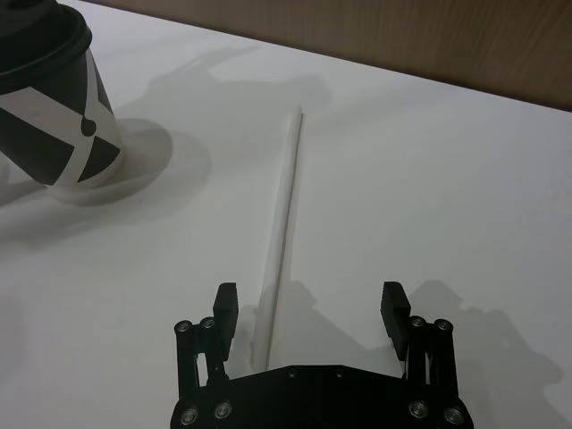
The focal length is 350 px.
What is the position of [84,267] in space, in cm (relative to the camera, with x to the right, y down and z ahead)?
(-12.3, 3.2, 21.1)

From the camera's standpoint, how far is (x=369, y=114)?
289mm

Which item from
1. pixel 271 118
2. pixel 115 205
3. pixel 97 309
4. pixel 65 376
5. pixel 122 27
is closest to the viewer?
pixel 65 376

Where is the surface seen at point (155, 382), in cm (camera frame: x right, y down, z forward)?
(-6.4, 8.2, 17.1)

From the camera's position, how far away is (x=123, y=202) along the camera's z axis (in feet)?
0.790

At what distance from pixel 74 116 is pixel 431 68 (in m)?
0.284

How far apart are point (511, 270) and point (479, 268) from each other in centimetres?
1.8

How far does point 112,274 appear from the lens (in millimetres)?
208

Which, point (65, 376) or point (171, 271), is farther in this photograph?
point (171, 271)

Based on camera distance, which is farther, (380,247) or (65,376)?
(380,247)

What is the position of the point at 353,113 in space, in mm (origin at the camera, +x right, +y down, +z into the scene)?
(55, -85, 292)

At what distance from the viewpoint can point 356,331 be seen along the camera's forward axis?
184mm

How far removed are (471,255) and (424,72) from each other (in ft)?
0.618

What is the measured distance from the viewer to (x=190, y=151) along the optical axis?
27.1cm

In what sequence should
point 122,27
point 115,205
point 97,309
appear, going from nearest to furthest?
point 97,309 < point 115,205 < point 122,27

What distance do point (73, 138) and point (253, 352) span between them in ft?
0.539

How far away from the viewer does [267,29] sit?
363 mm

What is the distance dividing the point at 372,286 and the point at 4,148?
0.230 meters

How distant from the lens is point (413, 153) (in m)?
0.261

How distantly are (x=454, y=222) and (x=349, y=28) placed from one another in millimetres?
206

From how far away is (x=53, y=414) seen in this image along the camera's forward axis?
0.164 meters

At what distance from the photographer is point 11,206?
0.792ft
